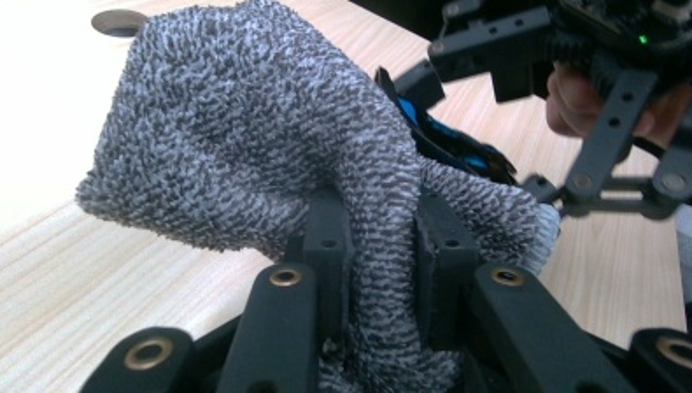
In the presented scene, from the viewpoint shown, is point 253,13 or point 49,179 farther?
point 49,179

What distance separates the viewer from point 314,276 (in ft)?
0.224

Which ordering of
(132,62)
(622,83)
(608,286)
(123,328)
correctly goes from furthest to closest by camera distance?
(608,286) → (123,328) → (622,83) → (132,62)

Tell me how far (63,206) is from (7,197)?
0.030 metres

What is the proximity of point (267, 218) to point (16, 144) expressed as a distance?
0.779 feet

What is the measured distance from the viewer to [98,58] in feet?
0.999

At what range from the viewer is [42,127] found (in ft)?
0.817

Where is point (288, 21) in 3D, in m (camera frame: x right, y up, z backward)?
(-0.015, 0.044, -0.095)

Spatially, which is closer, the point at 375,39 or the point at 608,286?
the point at 608,286

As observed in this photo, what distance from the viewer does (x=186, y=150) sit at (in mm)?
90

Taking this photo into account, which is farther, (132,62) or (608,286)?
(608,286)

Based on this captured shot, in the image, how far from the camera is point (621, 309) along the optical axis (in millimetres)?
272

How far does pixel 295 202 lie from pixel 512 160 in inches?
12.01

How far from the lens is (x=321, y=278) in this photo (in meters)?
0.073

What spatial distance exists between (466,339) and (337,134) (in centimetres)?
5.2

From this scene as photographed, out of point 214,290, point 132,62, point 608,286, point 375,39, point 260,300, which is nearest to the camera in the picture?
point 260,300

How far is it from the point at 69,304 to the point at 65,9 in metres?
0.292

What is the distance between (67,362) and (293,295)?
0.559 feet

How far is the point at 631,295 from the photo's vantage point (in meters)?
0.282

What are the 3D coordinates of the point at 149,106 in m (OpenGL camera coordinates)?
(-0.046, 0.021, -0.088)

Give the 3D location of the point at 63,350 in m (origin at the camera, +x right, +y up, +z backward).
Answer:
(-0.131, -0.071, -0.173)

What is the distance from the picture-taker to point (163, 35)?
0.088 meters

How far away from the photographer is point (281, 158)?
0.095 metres
